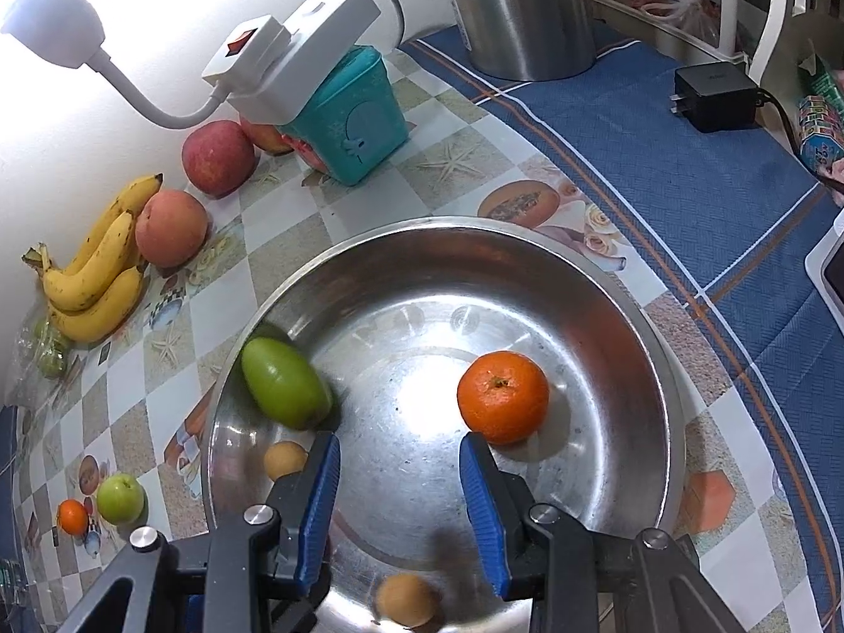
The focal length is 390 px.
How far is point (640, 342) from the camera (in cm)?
13.6
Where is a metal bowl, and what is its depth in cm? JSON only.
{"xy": [392, 312], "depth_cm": 21.8}
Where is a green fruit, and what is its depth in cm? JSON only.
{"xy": [287, 389], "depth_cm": 18.9}
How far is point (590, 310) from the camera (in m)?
0.159
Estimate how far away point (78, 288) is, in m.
0.295
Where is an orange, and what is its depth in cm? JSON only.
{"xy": [504, 392], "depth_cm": 14.9}
